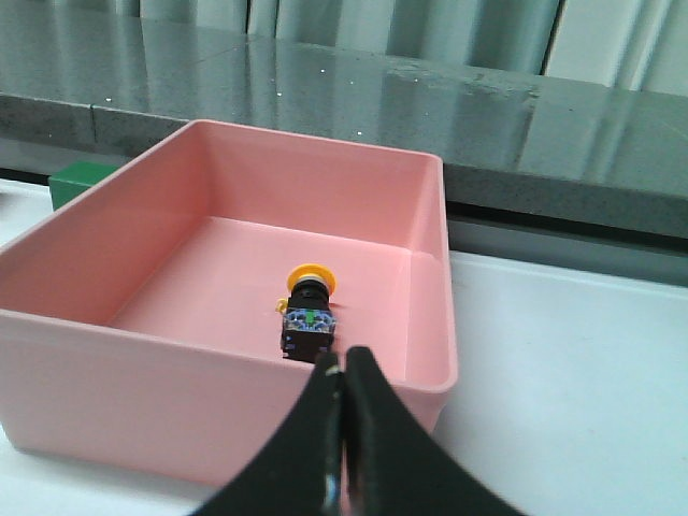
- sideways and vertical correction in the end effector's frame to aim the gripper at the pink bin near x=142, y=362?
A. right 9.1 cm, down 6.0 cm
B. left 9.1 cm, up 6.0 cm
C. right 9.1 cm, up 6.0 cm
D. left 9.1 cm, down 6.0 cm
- D
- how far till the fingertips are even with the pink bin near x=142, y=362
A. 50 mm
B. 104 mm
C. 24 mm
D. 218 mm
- B
